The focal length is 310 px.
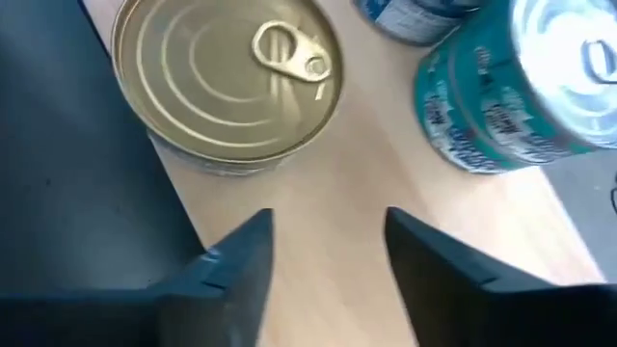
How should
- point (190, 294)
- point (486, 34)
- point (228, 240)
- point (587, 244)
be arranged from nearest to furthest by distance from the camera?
1. point (190, 294)
2. point (228, 240)
3. point (486, 34)
4. point (587, 244)

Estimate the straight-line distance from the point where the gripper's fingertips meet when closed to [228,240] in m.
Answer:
0.042

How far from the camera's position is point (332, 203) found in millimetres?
150

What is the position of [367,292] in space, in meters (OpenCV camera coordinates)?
(0.028, 0.056, 0.146)

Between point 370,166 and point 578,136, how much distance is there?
0.275ft

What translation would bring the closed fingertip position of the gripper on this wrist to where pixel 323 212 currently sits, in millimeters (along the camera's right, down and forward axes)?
(-3, 0, 38)

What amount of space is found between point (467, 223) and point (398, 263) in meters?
0.097

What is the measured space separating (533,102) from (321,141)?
0.088 m

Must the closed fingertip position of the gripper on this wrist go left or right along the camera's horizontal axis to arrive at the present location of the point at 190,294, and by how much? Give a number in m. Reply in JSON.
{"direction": "left", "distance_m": 0.032}

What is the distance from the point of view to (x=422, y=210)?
0.164 m

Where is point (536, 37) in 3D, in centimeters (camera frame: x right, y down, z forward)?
(9.1, -5.4, 12.4)

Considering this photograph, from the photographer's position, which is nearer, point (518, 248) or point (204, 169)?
point (204, 169)

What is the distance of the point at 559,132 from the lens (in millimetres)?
121

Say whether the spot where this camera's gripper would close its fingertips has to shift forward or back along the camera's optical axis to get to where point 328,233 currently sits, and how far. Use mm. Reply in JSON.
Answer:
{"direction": "forward", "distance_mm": 37}

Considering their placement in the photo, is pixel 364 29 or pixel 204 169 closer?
pixel 204 169

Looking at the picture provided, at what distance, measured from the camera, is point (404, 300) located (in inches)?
3.61

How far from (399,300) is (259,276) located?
9.3 cm

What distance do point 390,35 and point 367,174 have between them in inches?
3.29

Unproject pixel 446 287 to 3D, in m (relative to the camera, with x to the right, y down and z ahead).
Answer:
(0.031, 0.025, 0.069)

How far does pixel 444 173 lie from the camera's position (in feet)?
0.567

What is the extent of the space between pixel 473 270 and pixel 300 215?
8.8 cm

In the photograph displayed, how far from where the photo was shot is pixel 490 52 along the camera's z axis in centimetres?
12.7

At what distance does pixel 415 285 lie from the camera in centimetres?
8.4

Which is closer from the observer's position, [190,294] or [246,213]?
[190,294]

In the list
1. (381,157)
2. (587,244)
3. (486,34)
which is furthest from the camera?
(587,244)

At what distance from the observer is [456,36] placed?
152 millimetres

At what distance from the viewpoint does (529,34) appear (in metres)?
0.123
